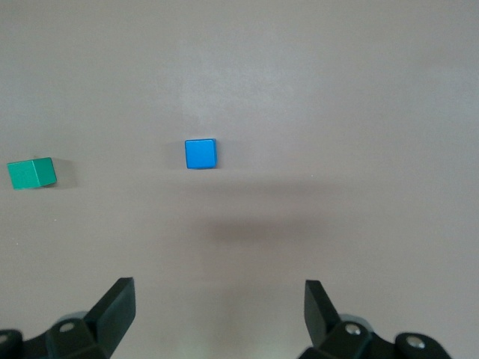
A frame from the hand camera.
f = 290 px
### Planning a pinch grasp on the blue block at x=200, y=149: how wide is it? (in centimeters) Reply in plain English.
That'd be about 5.3 cm.

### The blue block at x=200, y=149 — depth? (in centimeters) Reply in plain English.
Maybe 50.4 cm.

